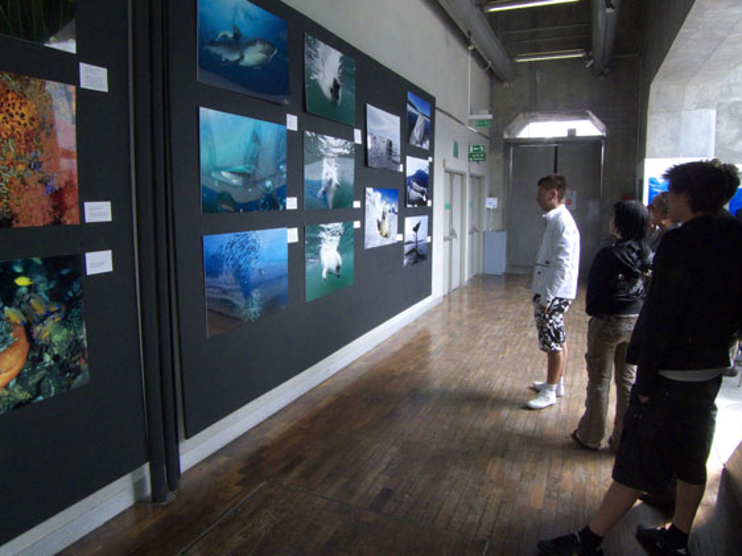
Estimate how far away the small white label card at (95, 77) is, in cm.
231.1
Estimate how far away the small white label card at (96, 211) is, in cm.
235.0
